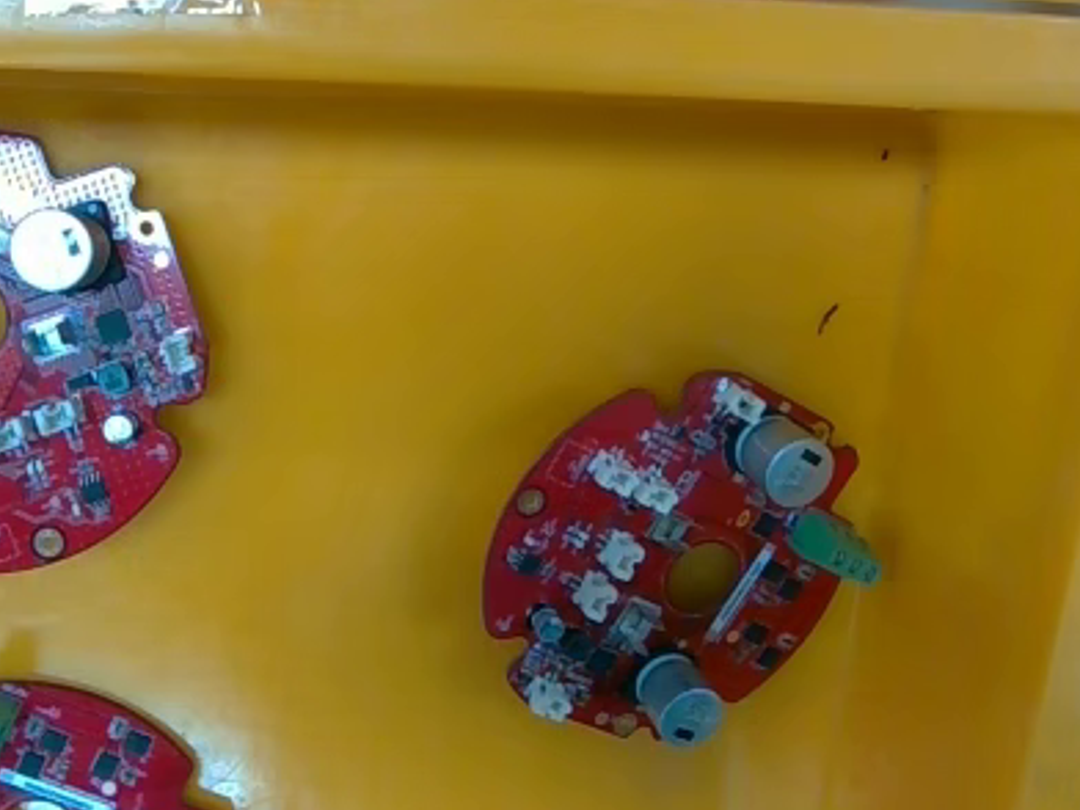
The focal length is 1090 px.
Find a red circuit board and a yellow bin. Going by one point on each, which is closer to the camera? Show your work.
Red circuit board: at (637, 472), depth ≈ 23.7 cm
Yellow bin: at (453, 17), depth ≈ 16.1 cm
Compare the depths: 16.1 < 23.7
Closer: yellow bin
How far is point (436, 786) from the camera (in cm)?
27.1
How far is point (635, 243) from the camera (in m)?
0.238
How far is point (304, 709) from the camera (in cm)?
26.2
